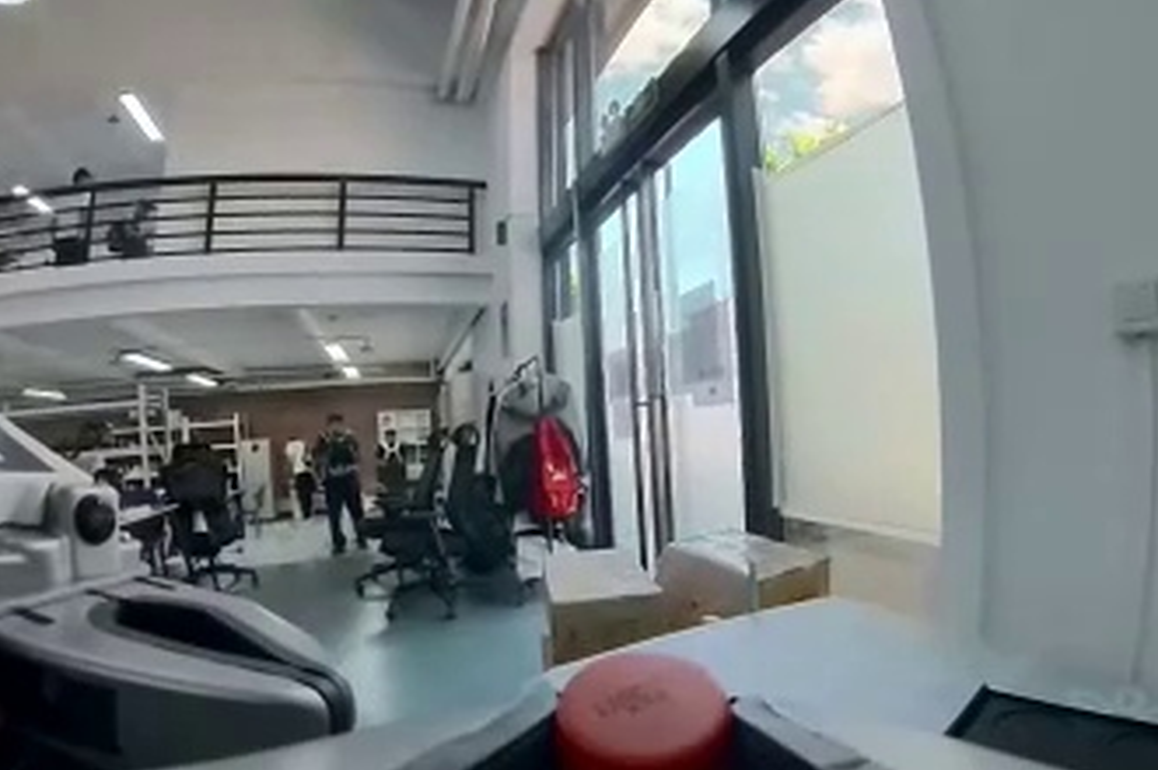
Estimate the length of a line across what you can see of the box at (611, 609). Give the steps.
Actual span ≈ 28.3 cm
Edge pixels: (547, 609), (662, 609)
Span in pixels = 662 - 547 = 115 px
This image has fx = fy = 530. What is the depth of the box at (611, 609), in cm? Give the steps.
Distance from the camera = focal length × actual span / span in pixels = 530 × 28.3 / 115 = 130.4 cm
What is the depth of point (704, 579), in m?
1.495
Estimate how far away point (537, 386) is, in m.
3.241
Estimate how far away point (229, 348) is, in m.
4.609
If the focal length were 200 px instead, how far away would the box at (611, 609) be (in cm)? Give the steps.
Distance from the camera = focal length × actual span / span in pixels = 200 × 28.3 / 115 = 49.2 cm
